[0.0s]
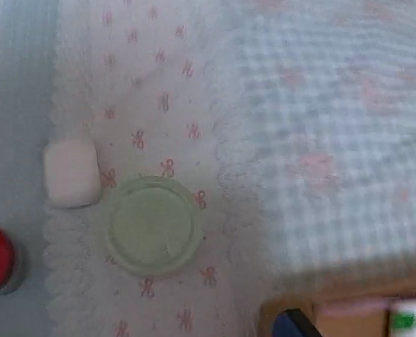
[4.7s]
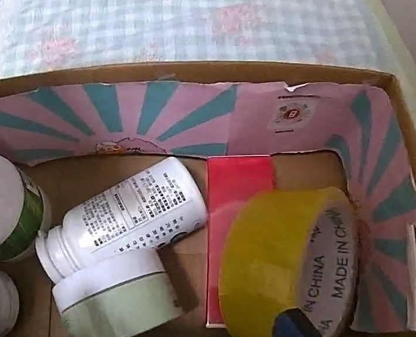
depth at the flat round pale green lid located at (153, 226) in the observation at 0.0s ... 24.1 centimetres
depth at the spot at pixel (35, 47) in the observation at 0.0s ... 32.2 centimetres
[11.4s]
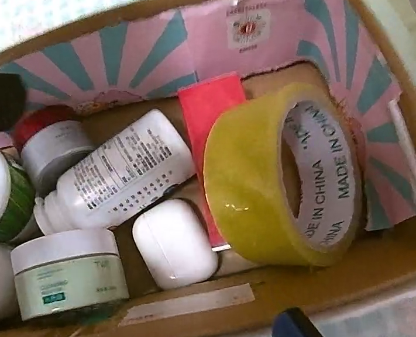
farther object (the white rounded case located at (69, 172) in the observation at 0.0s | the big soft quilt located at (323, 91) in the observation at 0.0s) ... The big soft quilt
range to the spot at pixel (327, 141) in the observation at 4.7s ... 25.5 centimetres
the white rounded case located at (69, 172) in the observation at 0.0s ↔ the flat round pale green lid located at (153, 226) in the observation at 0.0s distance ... 8.5 centimetres
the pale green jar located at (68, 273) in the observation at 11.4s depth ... 17.5 centimetres
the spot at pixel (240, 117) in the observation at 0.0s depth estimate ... 31.7 centimetres
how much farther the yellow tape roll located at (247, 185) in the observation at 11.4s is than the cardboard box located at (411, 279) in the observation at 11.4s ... 3.7 centimetres
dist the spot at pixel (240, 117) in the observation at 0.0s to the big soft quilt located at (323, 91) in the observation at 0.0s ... 9.6 centimetres
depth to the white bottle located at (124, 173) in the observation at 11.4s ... 21.2 centimetres
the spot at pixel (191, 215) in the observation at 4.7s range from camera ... 21.5 centimetres
